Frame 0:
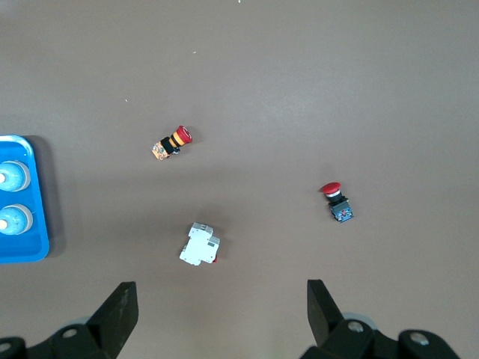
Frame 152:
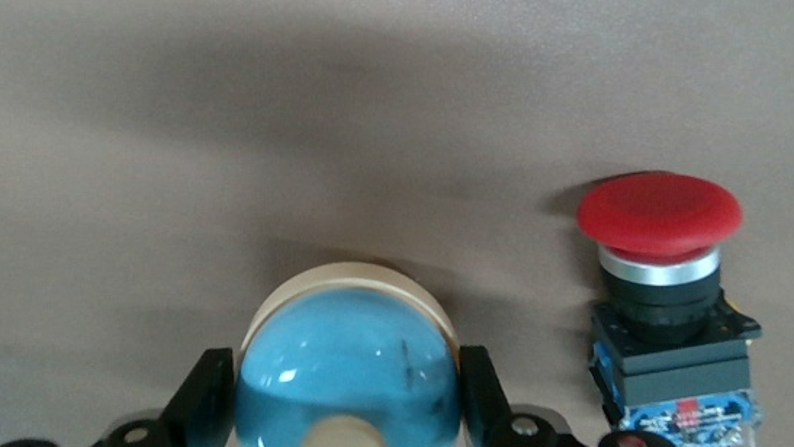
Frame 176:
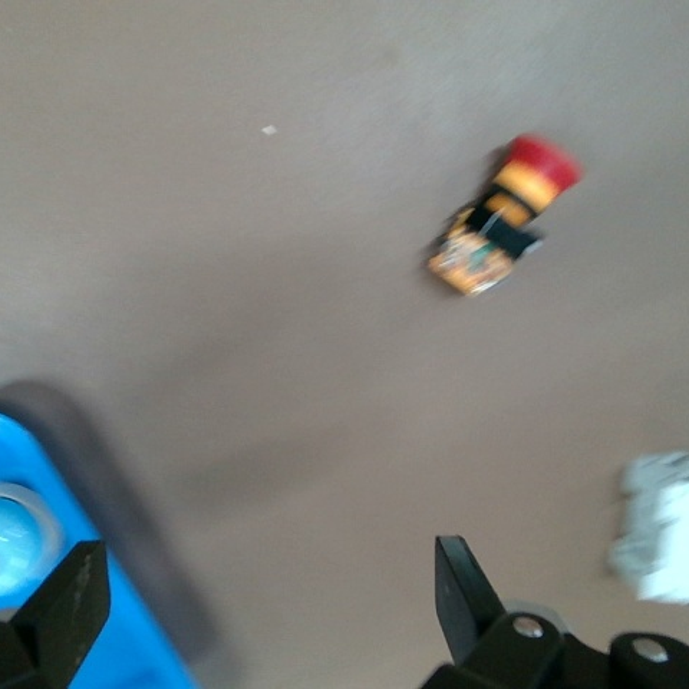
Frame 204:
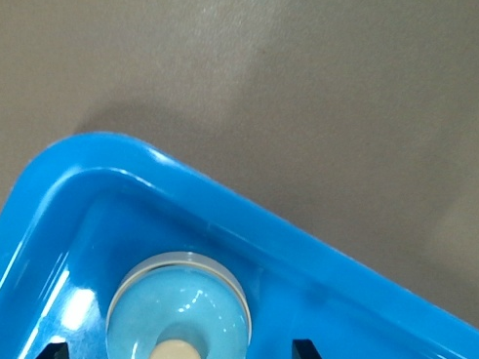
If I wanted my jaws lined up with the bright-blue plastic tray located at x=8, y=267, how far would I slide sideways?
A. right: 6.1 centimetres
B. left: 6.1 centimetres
B
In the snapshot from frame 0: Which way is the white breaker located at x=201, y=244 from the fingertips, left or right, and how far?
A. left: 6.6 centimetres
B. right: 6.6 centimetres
A
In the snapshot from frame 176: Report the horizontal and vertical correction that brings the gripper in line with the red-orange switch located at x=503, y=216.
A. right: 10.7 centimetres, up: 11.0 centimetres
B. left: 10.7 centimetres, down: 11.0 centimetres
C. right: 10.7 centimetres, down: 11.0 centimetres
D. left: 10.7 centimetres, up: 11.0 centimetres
A
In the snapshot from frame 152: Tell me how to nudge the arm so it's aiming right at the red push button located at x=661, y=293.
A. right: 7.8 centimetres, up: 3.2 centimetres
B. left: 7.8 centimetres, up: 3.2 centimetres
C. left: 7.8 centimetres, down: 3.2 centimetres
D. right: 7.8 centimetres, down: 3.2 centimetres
A
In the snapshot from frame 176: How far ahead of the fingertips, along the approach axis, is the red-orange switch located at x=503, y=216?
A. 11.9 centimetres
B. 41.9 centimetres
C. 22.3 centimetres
A
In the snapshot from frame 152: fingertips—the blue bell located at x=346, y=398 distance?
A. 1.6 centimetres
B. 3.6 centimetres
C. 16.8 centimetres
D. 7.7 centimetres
B
